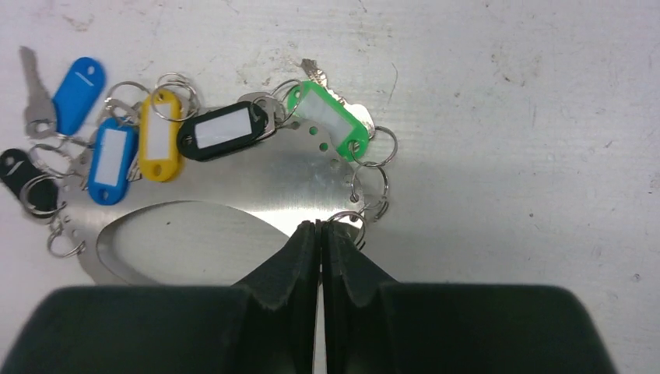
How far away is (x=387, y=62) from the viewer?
167 mm

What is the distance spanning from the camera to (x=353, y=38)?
0.553 feet

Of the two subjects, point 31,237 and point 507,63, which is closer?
point 507,63

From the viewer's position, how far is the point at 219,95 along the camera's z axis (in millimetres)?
180

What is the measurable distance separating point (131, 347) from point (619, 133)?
20.2 cm

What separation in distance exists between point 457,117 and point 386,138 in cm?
3.6

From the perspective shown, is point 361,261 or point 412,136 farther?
point 412,136

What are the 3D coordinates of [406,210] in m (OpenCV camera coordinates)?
(0.040, 0.012, 0.171)

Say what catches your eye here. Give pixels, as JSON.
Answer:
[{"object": "keyring", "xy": [265, 188]}]

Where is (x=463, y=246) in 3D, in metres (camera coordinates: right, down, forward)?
(0.068, 0.030, 0.168)

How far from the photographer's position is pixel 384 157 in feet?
0.559

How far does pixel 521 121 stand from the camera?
161mm

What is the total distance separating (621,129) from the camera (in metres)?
0.155

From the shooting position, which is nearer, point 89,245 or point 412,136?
point 412,136

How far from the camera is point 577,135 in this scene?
0.158m

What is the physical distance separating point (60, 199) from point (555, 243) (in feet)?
0.884

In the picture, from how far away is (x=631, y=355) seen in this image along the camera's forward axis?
0.160 metres

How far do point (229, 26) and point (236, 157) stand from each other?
0.069 metres
